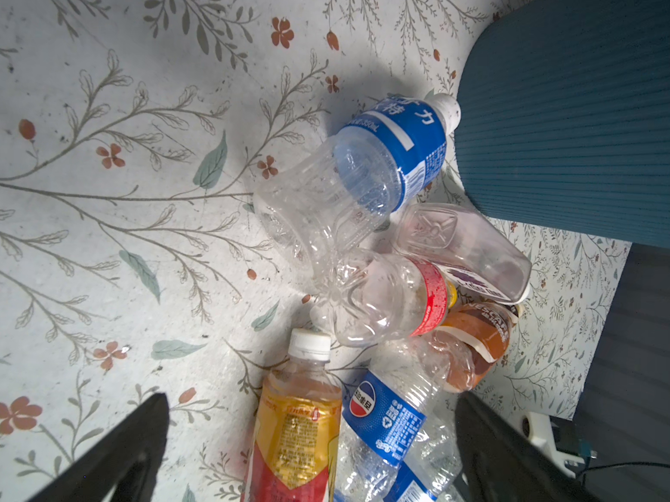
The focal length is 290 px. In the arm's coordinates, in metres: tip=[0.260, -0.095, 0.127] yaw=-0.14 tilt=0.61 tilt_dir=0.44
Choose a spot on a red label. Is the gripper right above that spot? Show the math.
Red label: pixel (437, 297)
Spot straight below the gripper: (219, 302)
Error right in the picture: about 0.145 m
Error up in the picture: about -0.005 m
Picture right, in the arm's axes = (cos(yaw), sin(yaw)) = (cos(-0.14), sin(-0.14)) = (0.990, -0.140)
Picture up, in the arm's axes = (-sin(yaw), cos(yaw)) = (0.140, 0.990)
Move = error right * picture right + error up * picture up = 0.145 * (0.990, -0.140) + (-0.005) * (0.140, 0.990) = (0.143, -0.025) m
New position = tip + move = (0.260, -0.095) + (0.143, -0.025) = (0.403, -0.120) m
Length of the move = sqrt(0.143^2 + (-0.025)^2) = 0.145 m
Lined up (within 0.02 m)? 0.145 >= 0.02, so no
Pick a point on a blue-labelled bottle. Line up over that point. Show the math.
Blue-labelled bottle: pixel (389, 423)
Spot straight below the gripper: (219, 302)
Error right in the picture: about 0.110 m
Error up in the picture: about -0.095 m
Picture right, in the arm's axes = (cos(yaw), sin(yaw)) = (cos(-0.14), sin(-0.14)) = (0.990, -0.140)
Picture up, in the arm's axes = (-sin(yaw), cos(yaw)) = (0.140, 0.990)
Move = error right * picture right + error up * picture up = 0.110 * (0.990, -0.140) + (-0.095) * (0.140, 0.990) = (0.096, -0.109) m
New position = tip + move = (0.260, -0.095) + (0.096, -0.109) = (0.356, -0.204) m
Length of the move = sqrt(0.096^2 + (-0.109)^2) = 0.145 m
Lined up before the move (within 0.02 m)? 0.145 >= 0.02, so no
